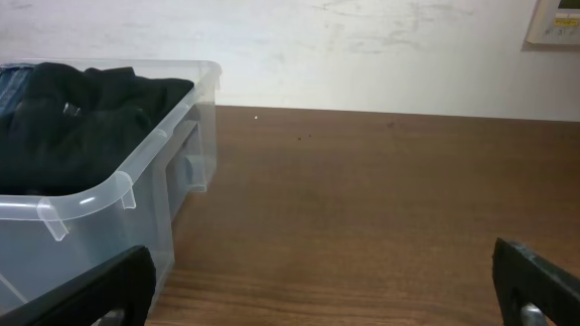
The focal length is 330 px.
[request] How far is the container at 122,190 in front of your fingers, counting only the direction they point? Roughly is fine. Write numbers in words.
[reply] nine centimetres
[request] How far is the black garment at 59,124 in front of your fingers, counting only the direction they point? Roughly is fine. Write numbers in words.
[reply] fifteen centimetres
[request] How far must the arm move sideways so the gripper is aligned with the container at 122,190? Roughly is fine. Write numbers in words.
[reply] left eleven centimetres
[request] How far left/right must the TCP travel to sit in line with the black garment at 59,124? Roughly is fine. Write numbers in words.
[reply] left eighteen centimetres
